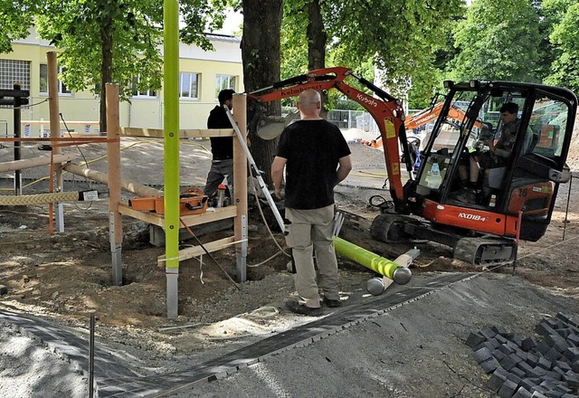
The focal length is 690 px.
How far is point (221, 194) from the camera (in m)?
7.699
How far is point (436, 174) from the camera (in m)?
10.109
